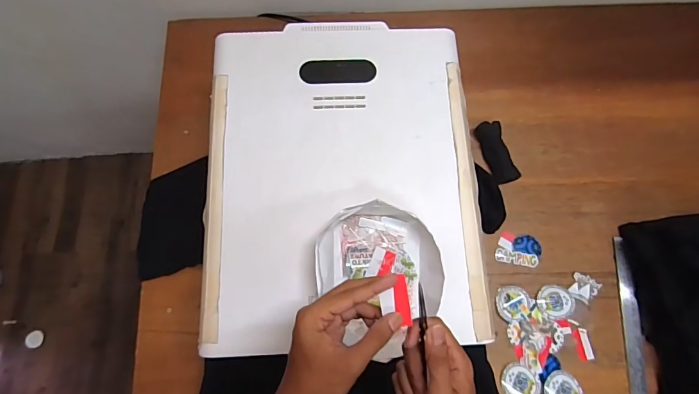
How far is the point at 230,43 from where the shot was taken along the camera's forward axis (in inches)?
25.35

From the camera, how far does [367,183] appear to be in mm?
589

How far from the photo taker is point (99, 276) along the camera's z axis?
4.821 ft

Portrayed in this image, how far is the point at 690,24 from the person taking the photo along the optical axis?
0.879 m

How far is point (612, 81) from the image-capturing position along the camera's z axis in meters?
0.846

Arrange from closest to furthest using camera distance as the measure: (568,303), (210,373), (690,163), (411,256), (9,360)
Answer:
(411,256), (210,373), (568,303), (690,163), (9,360)

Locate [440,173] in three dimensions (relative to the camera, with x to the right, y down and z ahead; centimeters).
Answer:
(13.8, -3.5, 59.1)

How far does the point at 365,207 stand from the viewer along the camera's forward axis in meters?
0.530

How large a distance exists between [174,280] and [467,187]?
1.715 feet

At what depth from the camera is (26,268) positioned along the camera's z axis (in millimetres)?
1480

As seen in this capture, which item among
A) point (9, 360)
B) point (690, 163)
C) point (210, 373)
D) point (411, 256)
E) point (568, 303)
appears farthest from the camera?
point (9, 360)

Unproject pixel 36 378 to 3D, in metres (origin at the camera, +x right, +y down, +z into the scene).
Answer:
(-1.089, 0.631, 1.365)

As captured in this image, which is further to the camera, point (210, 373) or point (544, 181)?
point (544, 181)

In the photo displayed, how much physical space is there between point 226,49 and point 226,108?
0.347ft

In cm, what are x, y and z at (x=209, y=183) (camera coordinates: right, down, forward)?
(-21.1, -2.1, 59.1)

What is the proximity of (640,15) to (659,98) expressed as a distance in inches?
8.40

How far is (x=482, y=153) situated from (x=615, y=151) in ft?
0.930

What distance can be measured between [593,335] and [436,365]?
486mm

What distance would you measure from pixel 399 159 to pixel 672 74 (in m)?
0.701

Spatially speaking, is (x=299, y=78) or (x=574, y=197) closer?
(x=299, y=78)

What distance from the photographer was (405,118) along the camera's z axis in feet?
2.014

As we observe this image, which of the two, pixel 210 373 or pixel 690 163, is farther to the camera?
pixel 690 163

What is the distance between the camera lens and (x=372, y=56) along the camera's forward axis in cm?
64.1
